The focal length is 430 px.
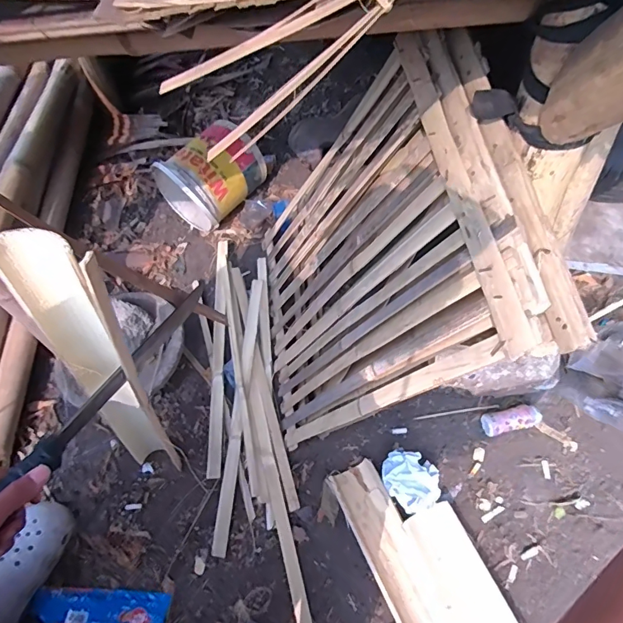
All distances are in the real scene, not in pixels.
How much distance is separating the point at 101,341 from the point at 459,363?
411 millimetres

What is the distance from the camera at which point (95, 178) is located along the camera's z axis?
3.676 ft

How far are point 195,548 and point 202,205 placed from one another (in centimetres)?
65.2

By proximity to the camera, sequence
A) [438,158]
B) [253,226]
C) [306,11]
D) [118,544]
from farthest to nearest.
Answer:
[253,226], [118,544], [438,158], [306,11]

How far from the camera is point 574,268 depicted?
2.715 ft

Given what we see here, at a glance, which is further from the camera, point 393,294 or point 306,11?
point 393,294

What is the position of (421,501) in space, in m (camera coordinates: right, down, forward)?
(0.163, 0.281, 0.634)

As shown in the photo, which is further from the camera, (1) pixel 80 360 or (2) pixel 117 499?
(2) pixel 117 499

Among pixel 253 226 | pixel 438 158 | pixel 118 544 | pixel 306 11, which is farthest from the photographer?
pixel 253 226

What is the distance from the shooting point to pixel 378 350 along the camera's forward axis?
1.814 feet

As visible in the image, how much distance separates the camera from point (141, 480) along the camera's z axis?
0.758 m

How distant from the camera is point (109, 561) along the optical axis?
2.289 ft

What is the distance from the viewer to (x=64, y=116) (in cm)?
110.9

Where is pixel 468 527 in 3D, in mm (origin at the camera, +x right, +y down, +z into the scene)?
(243, 334, 664)

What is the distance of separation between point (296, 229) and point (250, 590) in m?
0.612

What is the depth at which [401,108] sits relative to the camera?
591mm

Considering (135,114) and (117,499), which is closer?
(117,499)

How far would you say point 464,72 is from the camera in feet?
1.768

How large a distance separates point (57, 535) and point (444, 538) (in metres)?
0.614

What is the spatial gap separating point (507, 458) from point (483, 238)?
17.20 inches

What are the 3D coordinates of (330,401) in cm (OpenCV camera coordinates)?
(2.8, 13.4, 64.1)

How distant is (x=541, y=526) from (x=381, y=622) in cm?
27.5

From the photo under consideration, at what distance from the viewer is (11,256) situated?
15.52 inches
